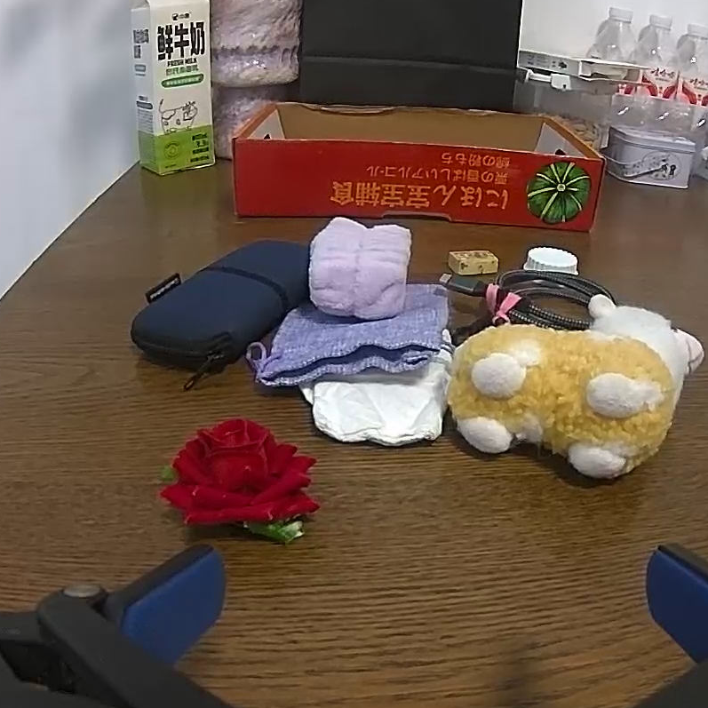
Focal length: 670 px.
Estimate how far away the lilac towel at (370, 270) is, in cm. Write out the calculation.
Actual size ~ 5.4 cm
Opposite edges: (310, 262), (406, 275)
Apparent size = sqrt((406 - 310)**2 + (275 - 262)**2) = 97 px
Distance = focal length * actual size / apparent size = 670 * 5.4 / 97 = 37.3 cm
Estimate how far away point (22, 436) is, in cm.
27.9
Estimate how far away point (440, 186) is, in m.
0.552
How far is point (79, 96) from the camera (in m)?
0.754
